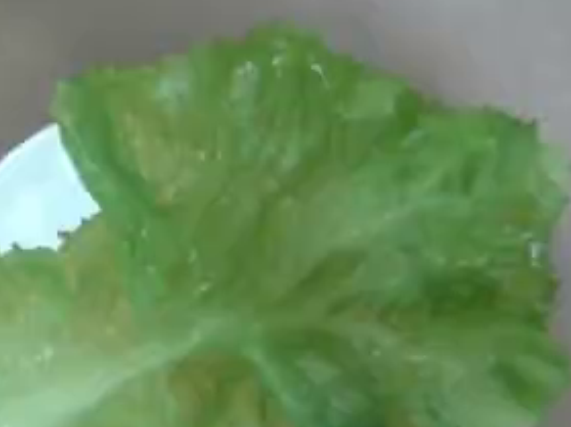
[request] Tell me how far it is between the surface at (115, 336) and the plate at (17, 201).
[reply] Approximately 164 mm.
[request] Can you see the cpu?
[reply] No.
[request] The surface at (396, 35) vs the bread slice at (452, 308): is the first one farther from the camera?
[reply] The camera can't see the bread slice from here.
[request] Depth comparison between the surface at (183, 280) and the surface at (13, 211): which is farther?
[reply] I think the surface at (13, 211).
